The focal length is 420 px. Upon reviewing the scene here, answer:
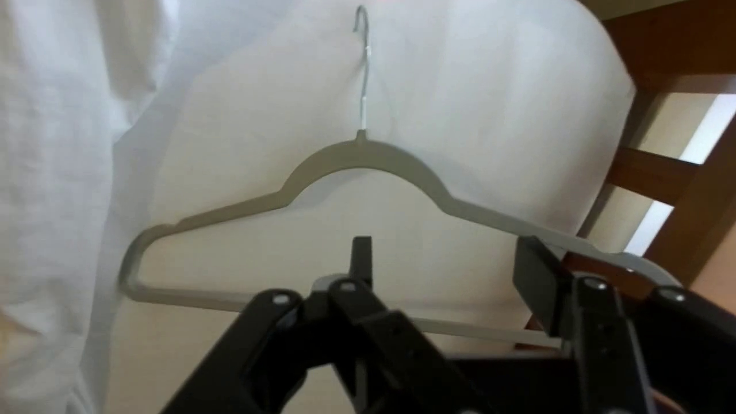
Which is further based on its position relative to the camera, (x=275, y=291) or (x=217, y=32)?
(x=217, y=32)

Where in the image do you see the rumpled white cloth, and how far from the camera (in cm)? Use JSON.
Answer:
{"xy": [62, 172], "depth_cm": 28.9}

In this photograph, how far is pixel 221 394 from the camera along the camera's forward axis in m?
0.083

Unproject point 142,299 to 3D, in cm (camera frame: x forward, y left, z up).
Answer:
(37.6, 20.3, -8.0)

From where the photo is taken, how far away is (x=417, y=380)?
79mm

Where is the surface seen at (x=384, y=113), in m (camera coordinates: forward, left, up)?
(0.337, -0.011, 0.077)

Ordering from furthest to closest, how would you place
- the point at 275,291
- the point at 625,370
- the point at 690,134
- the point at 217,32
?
1. the point at 690,134
2. the point at 217,32
3. the point at 275,291
4. the point at 625,370

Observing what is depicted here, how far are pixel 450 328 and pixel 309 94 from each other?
0.829ft

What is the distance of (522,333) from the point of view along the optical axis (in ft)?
1.387

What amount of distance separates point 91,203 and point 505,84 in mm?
334

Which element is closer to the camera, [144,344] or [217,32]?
[217,32]

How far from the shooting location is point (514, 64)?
33.7 cm

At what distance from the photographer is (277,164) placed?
0.343 meters

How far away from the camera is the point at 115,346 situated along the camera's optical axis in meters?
0.390

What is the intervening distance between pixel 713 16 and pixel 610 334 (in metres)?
0.358

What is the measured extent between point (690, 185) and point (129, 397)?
52.6 centimetres

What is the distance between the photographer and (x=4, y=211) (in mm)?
279

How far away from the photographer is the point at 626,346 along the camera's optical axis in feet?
0.294
